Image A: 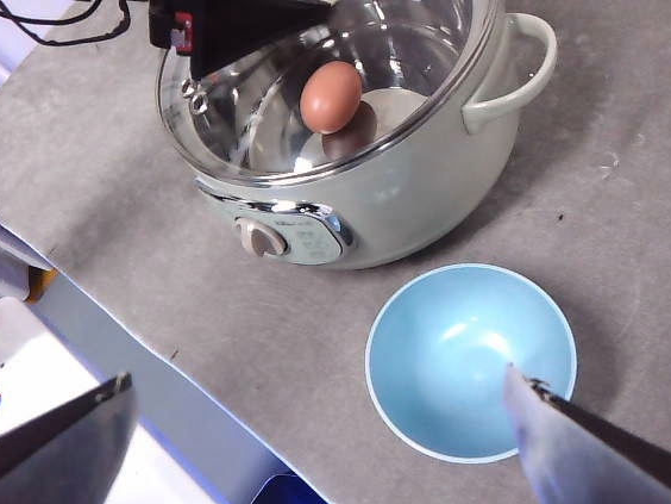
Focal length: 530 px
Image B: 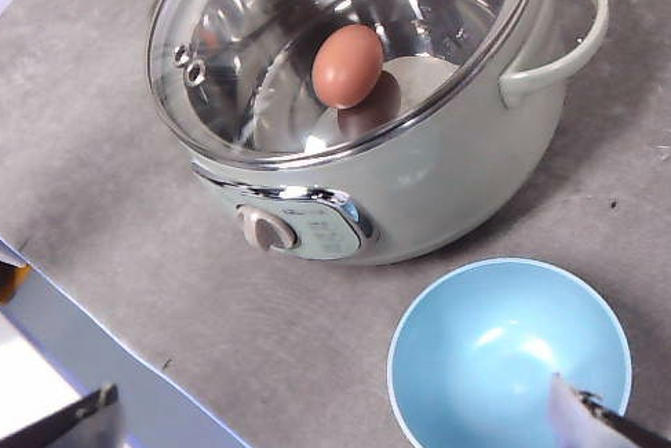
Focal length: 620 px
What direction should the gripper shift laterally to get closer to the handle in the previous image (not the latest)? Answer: right
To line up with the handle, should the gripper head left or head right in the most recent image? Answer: right
